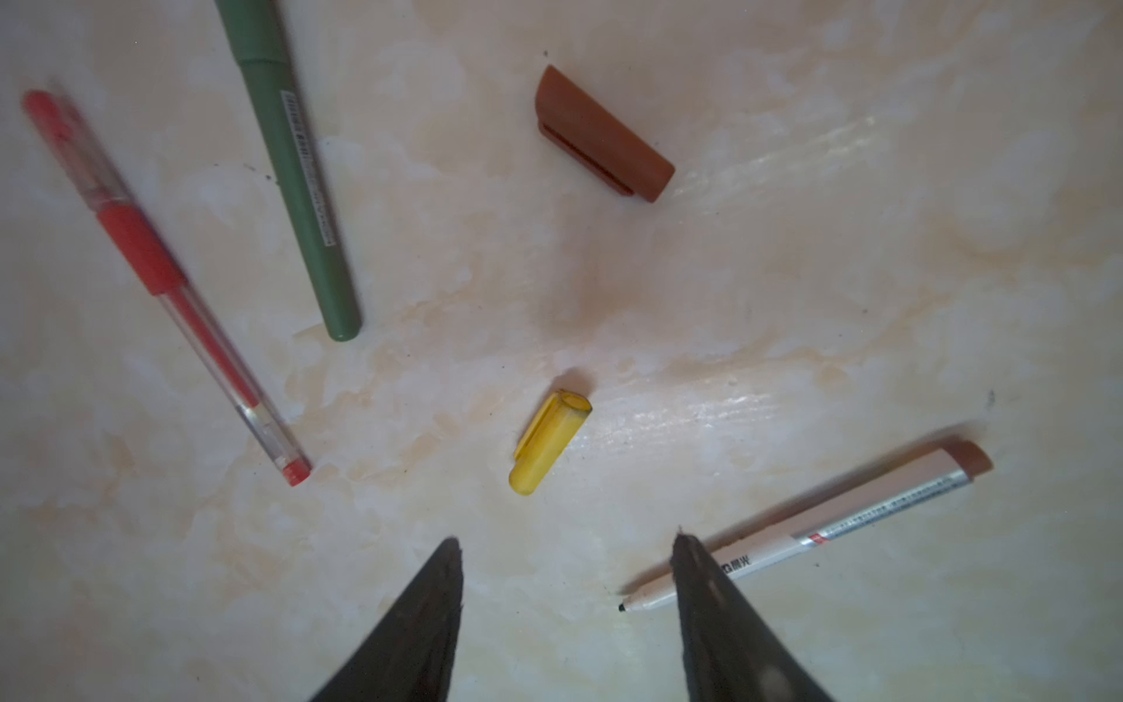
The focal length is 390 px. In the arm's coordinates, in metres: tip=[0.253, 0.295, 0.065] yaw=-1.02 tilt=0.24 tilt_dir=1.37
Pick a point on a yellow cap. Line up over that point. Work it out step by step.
Yellow cap: pixel (563, 413)
Spot straight below the gripper: (592, 439)
Gap right in the picture ≈ -0.009 m
Gap up in the picture ≈ 0.015 m
Picture right, in the arm's axes = (cos(yaw), sin(yaw)) = (cos(-1.02), sin(-1.02)) = (0.523, -0.852)
Picture up, in the arm's axes = (-sin(yaw), cos(yaw)) = (0.852, 0.523)
Move = gap right × picture right + gap up × picture up = -0.009 × (0.523, -0.852) + 0.015 × (0.852, 0.523) = (0.008, 0.016) m
Goal = tip + move = (0.253, 0.295) + (0.008, 0.016) = (0.261, 0.311) m
Distance to move = √(0.008² + 0.016²) = 0.018 m
Lined up already (within 0.02 m)? 0.018 < 0.02, so yes
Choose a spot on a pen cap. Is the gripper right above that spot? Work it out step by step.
Pen cap: pixel (251, 23)
Spot straight below the gripper: (592, 439)
Gap right in the picture ≈ -0.101 m
Gap up in the picture ≈ 0.124 m
Picture right, in the arm's axes = (cos(yaw), sin(yaw)) = (cos(-1.02), sin(-1.02)) = (0.523, -0.852)
Picture up, in the arm's axes = (-sin(yaw), cos(yaw)) = (0.852, 0.523)
Move = gap right × picture right + gap up × picture up = -0.101 × (0.523, -0.852) + 0.124 × (0.852, 0.523) = (0.053, 0.151) m
Goal = tip + move = (0.253, 0.295) + (0.053, 0.151) = (0.306, 0.446) m
Distance to move = √(0.053² + 0.151²) = 0.160 m
Lined up (within 0.02 m)? 0.160 ≥ 0.02, so no
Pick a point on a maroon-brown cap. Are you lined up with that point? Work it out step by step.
Maroon-brown cap: pixel (579, 125)
Spot straight below the gripper: (592, 439)
Gap right in the picture ≈ -0.005 m
Gap up in the picture ≈ 0.097 m
Picture right, in the arm's axes = (cos(yaw), sin(yaw)) = (cos(-1.02), sin(-1.02)) = (0.523, -0.852)
Picture up, in the arm's axes = (-sin(yaw), cos(yaw)) = (0.852, 0.523)
Move = gap right × picture right + gap up × picture up = -0.005 × (0.523, -0.852) + 0.097 × (0.852, 0.523) = (0.080, 0.055) m
Goal = tip + move = (0.253, 0.295) + (0.080, 0.055) = (0.333, 0.350) m
Distance to move = √(0.080² + 0.055²) = 0.097 m
Lined up (within 0.02 m)? 0.097 ≥ 0.02, so no
